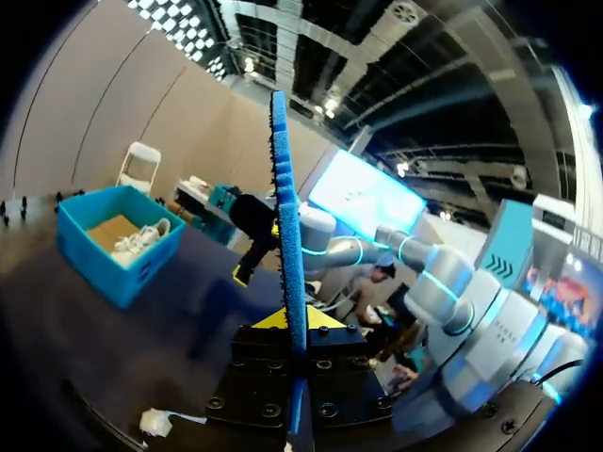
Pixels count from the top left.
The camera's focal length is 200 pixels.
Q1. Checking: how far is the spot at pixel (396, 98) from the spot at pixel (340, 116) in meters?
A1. About 2.4 meters

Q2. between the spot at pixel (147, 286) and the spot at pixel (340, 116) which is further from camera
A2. The spot at pixel (340, 116)

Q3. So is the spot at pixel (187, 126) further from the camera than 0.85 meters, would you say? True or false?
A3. True

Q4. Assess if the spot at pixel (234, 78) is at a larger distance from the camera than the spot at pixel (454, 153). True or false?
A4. True

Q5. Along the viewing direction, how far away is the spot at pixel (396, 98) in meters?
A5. About 3.6 meters

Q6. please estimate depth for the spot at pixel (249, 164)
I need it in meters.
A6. About 2.3 meters

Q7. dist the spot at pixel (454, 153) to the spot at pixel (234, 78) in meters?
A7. About 7.4 meters

